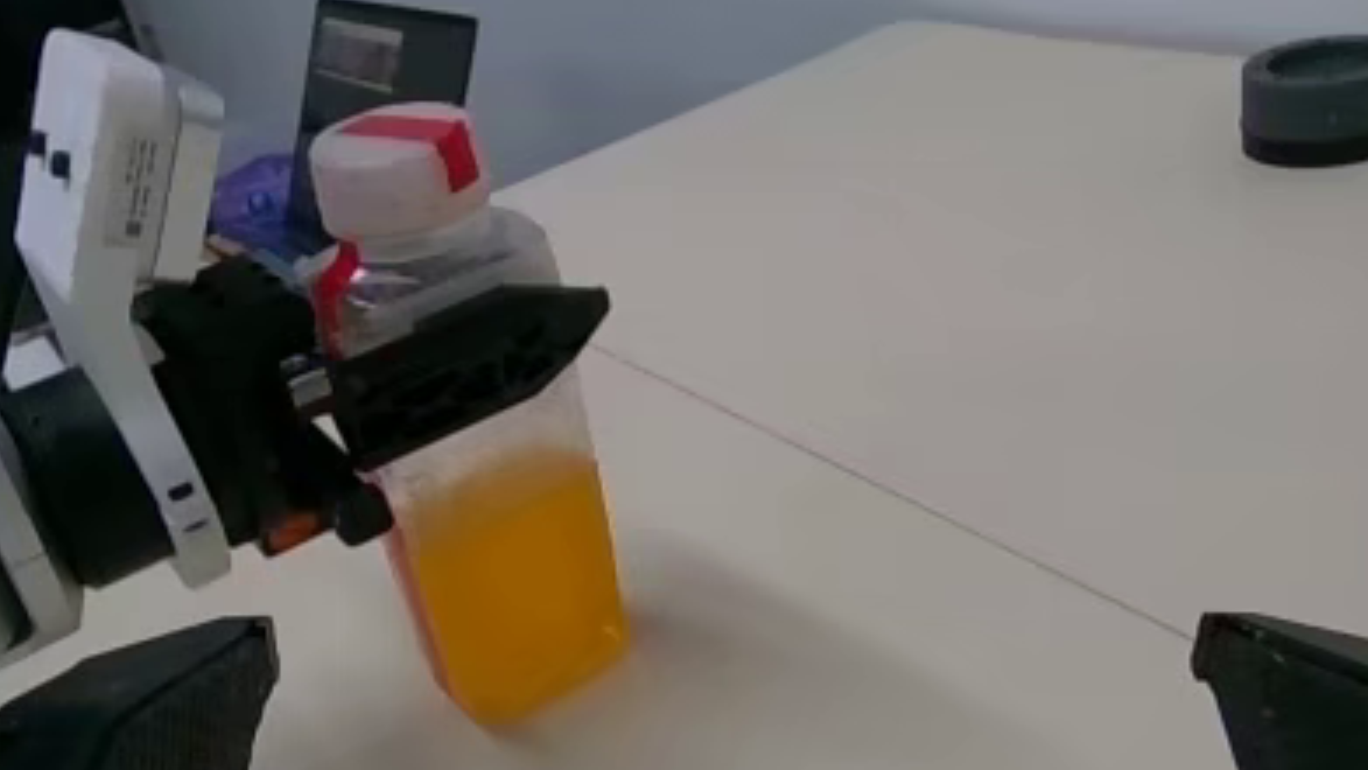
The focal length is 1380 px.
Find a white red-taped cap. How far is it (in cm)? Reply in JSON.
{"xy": [393, 169], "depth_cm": 29.1}
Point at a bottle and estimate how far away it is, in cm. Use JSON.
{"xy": [502, 554], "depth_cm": 35.9}
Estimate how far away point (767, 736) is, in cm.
35.8
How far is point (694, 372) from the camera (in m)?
0.541
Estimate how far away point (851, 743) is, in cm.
35.0
